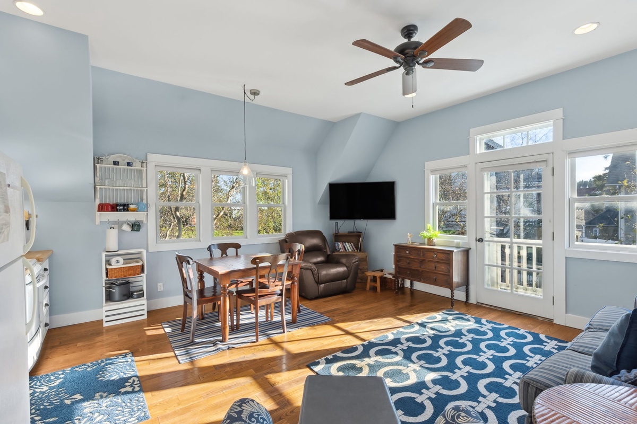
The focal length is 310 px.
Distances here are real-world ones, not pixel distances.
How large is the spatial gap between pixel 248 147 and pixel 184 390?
3.72m

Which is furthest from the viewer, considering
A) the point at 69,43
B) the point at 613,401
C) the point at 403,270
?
the point at 403,270

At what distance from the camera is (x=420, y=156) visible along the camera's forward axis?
16.9ft

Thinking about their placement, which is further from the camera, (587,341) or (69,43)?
(69,43)

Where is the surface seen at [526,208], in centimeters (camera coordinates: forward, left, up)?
(392, -266, 4)

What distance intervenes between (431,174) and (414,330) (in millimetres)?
2633

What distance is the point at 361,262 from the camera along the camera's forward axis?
5543mm

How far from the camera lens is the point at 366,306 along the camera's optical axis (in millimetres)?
4344

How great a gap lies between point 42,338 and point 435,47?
4.51 m

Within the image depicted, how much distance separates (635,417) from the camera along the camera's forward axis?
40.5 inches

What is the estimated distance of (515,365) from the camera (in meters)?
2.62

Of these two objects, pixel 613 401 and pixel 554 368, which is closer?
pixel 613 401

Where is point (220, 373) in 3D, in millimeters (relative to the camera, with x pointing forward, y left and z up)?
(2600, 836, -1372)

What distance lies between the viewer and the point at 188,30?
263 cm

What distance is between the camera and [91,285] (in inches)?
152

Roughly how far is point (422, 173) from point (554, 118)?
192 cm

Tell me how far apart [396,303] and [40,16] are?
4885mm

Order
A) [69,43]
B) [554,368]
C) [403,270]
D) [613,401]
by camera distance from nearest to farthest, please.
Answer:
[613,401] → [554,368] → [69,43] → [403,270]

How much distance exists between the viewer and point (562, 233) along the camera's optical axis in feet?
11.7

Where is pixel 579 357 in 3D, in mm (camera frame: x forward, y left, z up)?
(1914, -1634, -911)

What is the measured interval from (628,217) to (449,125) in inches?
94.1

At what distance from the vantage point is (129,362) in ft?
9.08

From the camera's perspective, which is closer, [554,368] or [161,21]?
[554,368]
